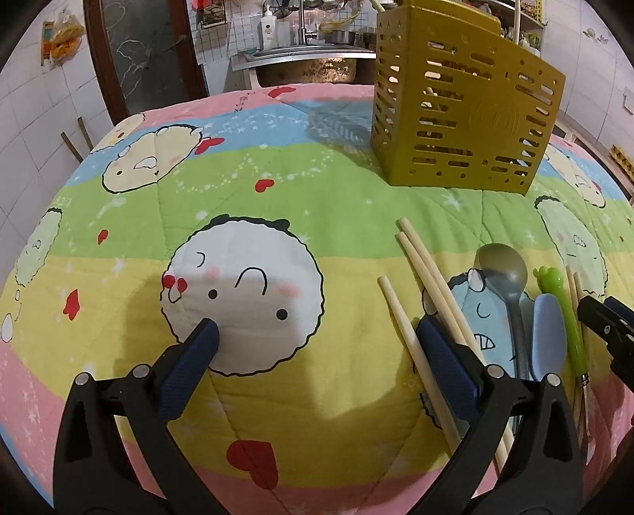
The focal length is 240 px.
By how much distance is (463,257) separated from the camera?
5.04 inches

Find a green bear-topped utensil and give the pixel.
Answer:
(572, 323)

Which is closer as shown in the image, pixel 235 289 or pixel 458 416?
pixel 458 416

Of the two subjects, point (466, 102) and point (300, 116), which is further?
point (300, 116)

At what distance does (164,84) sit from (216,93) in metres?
0.338

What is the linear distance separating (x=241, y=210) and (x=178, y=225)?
0.154 ft

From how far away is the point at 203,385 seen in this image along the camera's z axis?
0.302ft

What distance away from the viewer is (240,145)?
0.207 m

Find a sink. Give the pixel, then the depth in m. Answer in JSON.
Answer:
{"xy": [309, 59], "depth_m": 0.743}

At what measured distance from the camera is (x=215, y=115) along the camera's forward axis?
26.8cm

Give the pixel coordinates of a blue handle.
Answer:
(549, 336)

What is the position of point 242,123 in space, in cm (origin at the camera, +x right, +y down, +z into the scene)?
(-8.4, -14.5, 23.9)

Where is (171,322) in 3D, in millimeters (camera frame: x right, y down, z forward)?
(-77, 37, 110)

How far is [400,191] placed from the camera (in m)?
0.164

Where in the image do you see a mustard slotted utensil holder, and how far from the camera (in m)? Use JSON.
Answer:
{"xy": [463, 115], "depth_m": 0.123}

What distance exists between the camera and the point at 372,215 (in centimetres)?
15.1

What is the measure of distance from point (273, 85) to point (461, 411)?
109.3 centimetres

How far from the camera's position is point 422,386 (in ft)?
0.296

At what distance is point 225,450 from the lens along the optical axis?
74mm

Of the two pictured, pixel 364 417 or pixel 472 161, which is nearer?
pixel 364 417

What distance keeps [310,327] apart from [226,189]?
12.0 centimetres
